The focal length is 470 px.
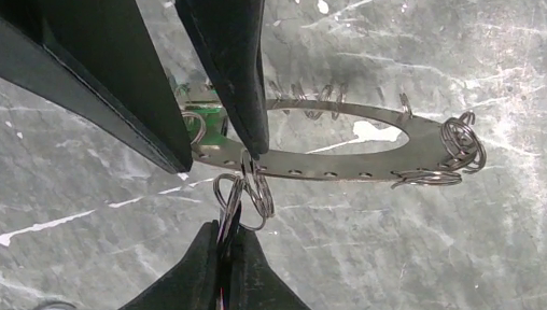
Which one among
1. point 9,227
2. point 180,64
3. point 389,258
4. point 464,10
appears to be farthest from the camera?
point 9,227

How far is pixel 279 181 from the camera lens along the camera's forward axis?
0.316 m

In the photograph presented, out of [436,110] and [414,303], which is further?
[414,303]

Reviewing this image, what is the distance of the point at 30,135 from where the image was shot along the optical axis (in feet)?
1.067

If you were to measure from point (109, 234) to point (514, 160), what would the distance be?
11.15 inches

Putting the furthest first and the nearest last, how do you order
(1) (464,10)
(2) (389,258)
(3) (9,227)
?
(3) (9,227) > (2) (389,258) > (1) (464,10)

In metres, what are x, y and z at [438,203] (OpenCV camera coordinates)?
(0.108, 0.033, 0.309)

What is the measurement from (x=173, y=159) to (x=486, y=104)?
0.230 m

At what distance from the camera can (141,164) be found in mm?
322

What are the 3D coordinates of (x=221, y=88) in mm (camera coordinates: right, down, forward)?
(-11, -14, 99)

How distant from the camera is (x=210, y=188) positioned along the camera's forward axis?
0.322 meters

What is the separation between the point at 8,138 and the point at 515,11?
340 millimetres

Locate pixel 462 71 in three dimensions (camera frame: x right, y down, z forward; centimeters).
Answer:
(11.2, -4.9, 28.5)

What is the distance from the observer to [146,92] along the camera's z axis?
0.112 m

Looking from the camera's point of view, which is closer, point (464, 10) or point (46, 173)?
point (464, 10)

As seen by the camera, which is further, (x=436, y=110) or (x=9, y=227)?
(x=9, y=227)

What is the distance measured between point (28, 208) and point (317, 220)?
21.7cm

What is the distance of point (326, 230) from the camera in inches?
12.70

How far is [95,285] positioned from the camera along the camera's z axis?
35.6 cm

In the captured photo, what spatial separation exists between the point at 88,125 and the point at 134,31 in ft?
0.739

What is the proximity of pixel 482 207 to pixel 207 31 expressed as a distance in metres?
0.275

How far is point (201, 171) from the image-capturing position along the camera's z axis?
0.319 meters

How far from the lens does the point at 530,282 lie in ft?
1.044
